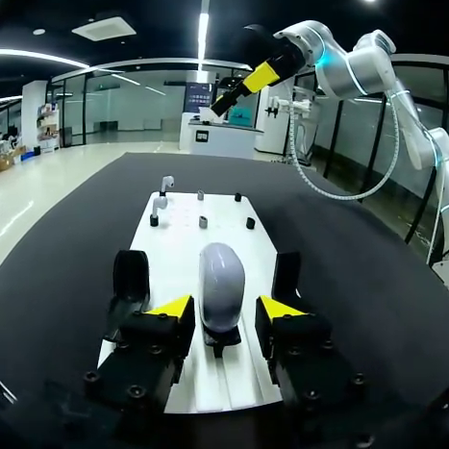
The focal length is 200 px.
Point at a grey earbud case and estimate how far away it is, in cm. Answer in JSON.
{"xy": [222, 286], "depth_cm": 9.3}
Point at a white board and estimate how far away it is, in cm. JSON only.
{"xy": [211, 376], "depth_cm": 9.6}
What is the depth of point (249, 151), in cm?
242.5
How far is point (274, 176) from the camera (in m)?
0.53
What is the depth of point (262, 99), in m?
3.91
